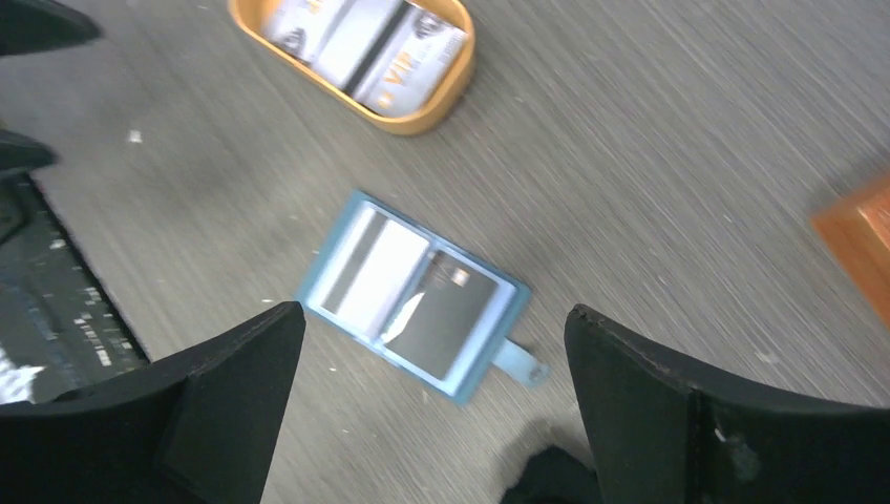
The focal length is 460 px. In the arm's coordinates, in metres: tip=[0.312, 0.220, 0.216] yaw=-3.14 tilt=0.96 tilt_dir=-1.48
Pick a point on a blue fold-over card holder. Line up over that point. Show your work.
Blue fold-over card holder: pixel (412, 296)
Where the gripper would land: (465, 303)
Gap right in the image ≈ -0.040 m
Gap up in the image ≈ 0.004 m
Image right, in the arm's axes = (cos(yaw), sin(yaw)) = (cos(-3.14), sin(-3.14)) = (-1.000, -0.002)
Image up, in the arm's axes = (-sin(yaw), cos(yaw)) = (0.002, -1.000)
Move = gap right × image right + gap up × image up = -0.040 × (-1.000, -0.002) + 0.004 × (0.002, -1.000) = (0.040, -0.004) m
Target = tip + move = (0.312, 0.220) + (0.040, -0.004) = (0.352, 0.216) m
Length of the move = √(0.040² + (-0.004)²) = 0.040 m
Lined up already (within 0.02 m)? 0.040 ≥ 0.02, so no
